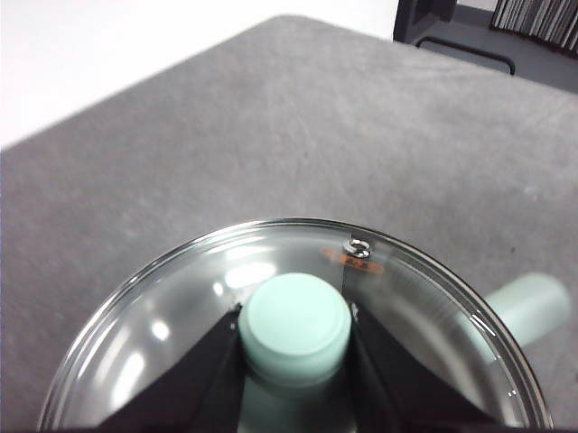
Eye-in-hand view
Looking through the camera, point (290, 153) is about 498 millimeters away.
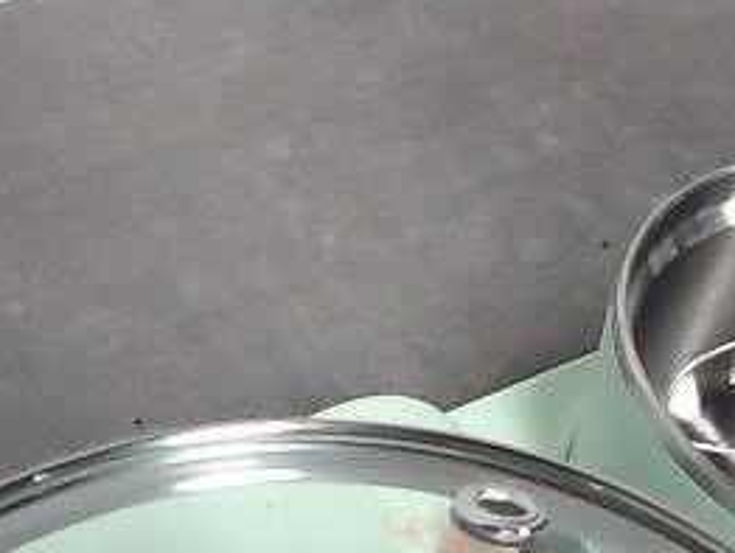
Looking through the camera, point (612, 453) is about 351 millimeters away.
